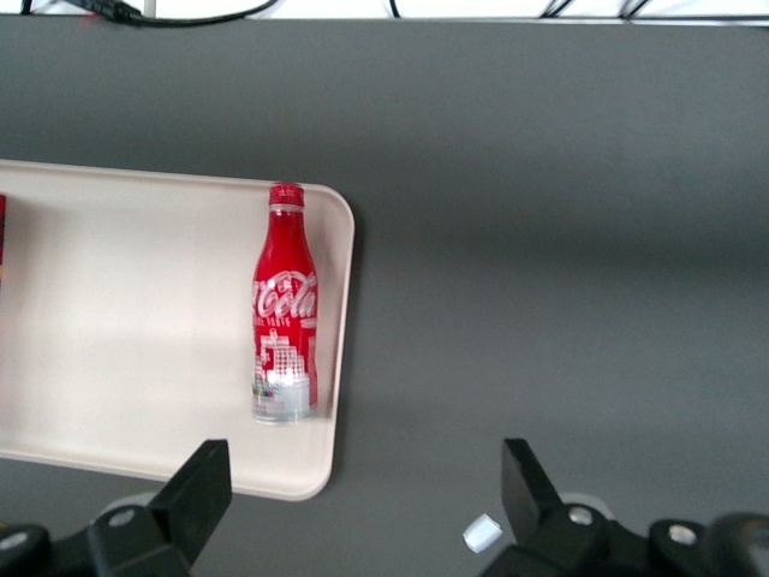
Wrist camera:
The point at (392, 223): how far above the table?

It's 0.0 cm up.

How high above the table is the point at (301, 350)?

It's 3.6 cm up.

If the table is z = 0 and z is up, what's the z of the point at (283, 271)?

Its height is 4.5 cm.

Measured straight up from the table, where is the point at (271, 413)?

It's 4.0 cm up.

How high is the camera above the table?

The camera is at 39.7 cm.

